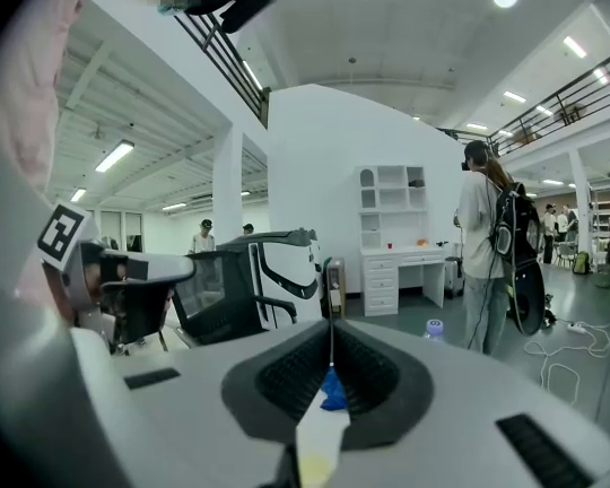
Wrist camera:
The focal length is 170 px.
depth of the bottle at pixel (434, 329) 24.3 centimeters
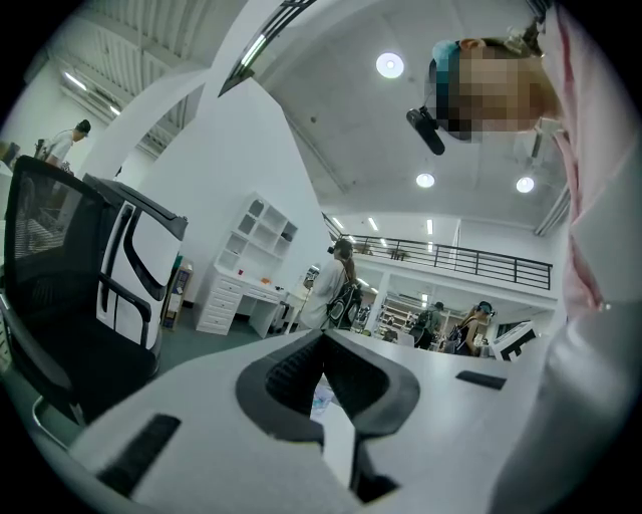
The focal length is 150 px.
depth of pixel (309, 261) 322.0 centimeters
